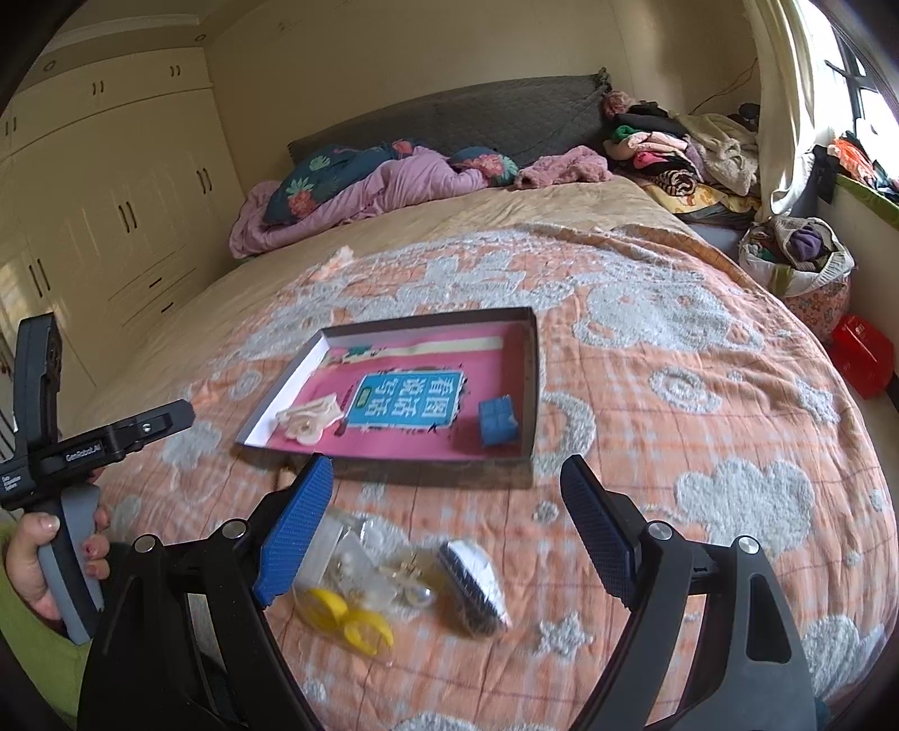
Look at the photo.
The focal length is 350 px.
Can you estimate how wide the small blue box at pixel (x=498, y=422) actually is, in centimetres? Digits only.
3
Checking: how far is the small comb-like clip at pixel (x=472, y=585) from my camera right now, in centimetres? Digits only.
18
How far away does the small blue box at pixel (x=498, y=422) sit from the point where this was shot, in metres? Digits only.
0.28
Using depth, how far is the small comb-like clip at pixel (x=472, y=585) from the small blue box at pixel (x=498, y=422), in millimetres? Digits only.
134
